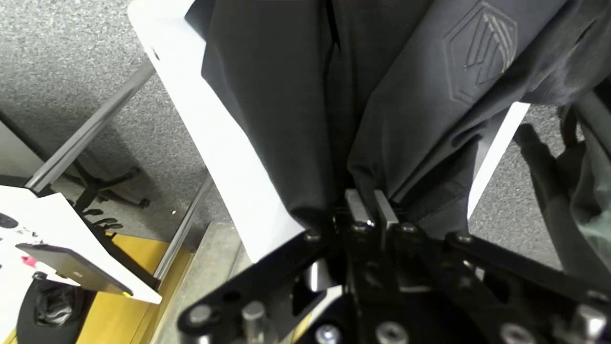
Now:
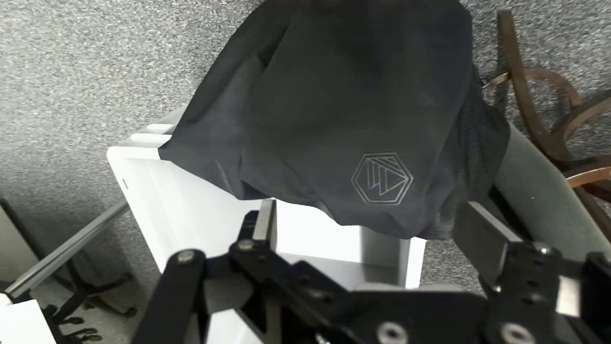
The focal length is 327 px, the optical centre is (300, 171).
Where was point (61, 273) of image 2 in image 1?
[68, 170]
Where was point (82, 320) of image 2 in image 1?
[101, 211]
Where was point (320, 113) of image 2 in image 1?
out of view
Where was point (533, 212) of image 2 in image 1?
out of view
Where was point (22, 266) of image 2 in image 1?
[24, 164]
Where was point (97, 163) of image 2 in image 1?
[79, 50]
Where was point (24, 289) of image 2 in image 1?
[44, 183]
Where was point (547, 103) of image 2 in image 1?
out of view
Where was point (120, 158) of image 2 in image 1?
[147, 16]
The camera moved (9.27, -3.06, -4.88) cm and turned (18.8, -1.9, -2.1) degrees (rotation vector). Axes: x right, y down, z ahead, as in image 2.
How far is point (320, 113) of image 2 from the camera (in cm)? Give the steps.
Match in image 1: out of view, so can't triangulate
Depth ≈ 33.7 cm
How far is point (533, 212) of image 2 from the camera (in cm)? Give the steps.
Match in image 1: out of view, so can't triangulate
Depth ≈ 42.4 cm
